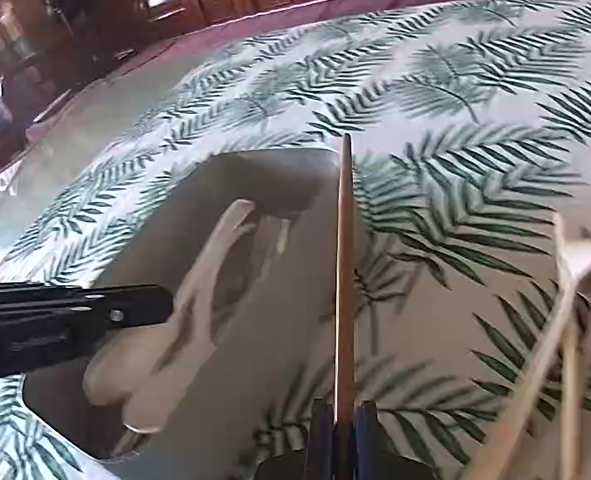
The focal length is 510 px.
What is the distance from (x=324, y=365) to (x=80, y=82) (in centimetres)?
182.9

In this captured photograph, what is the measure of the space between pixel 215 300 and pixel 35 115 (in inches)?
68.97

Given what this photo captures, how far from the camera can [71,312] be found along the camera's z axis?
17.2 cm

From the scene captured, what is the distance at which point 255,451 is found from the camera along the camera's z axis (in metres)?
0.23

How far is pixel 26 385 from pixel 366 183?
25.3 cm

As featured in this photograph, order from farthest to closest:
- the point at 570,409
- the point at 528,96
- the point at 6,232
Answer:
the point at 6,232 > the point at 528,96 > the point at 570,409

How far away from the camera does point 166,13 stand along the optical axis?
1.73m

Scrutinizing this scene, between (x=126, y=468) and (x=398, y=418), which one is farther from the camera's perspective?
(x=398, y=418)

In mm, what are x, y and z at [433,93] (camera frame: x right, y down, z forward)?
(116, -129, 421)

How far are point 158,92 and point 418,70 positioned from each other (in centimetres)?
44.6

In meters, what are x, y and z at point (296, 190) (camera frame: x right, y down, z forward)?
(0.001, -0.032, 0.332)

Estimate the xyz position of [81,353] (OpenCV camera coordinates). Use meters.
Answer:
(-0.078, 0.039, 0.172)

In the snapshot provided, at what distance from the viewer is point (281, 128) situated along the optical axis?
1.563 feet

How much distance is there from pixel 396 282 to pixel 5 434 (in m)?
0.29

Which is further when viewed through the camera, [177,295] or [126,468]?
[177,295]

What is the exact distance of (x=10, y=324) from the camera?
154 millimetres

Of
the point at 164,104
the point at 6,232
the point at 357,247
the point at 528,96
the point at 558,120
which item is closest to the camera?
the point at 357,247

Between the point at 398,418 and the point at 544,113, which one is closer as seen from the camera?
the point at 398,418

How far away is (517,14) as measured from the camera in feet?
1.65

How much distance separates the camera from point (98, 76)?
1726 millimetres

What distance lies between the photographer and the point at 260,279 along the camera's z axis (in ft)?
0.76

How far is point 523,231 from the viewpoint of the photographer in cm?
26.3

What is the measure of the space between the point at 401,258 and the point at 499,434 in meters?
0.12
